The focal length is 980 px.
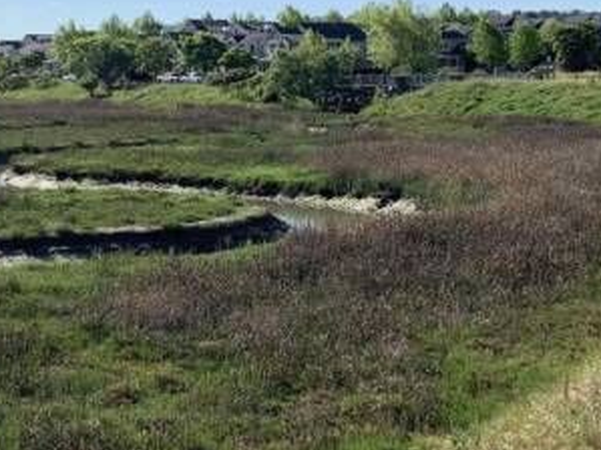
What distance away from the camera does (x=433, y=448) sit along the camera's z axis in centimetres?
1175

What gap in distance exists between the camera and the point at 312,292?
19.5 meters

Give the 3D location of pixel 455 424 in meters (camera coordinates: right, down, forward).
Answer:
(2.02, 2.61, 13.02)

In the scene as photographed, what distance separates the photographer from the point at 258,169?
136ft

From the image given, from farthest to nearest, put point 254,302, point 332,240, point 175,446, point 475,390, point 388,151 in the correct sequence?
point 388,151
point 332,240
point 254,302
point 475,390
point 175,446

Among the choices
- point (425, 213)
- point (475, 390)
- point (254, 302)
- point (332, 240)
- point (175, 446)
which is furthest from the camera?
point (425, 213)

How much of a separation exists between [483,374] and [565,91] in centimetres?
5458

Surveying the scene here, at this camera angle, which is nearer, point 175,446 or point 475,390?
point 175,446

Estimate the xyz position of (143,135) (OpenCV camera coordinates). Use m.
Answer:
(-8.92, -5.08, 55.33)

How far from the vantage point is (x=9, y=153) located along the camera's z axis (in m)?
49.6

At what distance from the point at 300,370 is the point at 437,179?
70.7 feet

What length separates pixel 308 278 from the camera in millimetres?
20668

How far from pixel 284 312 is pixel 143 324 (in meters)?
2.54

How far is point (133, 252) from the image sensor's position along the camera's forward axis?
25940mm

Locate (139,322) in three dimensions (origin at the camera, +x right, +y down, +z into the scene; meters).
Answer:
(-2.86, 1.73, 17.38)

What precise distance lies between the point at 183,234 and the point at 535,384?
49.6 ft

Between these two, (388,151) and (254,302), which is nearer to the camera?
(254,302)

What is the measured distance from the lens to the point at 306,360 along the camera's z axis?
15.4 m

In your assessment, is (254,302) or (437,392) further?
(254,302)

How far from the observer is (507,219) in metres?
25.8

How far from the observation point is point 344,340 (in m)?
16.3

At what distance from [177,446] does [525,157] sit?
97.6 feet

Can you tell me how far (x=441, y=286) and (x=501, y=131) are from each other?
34211 millimetres
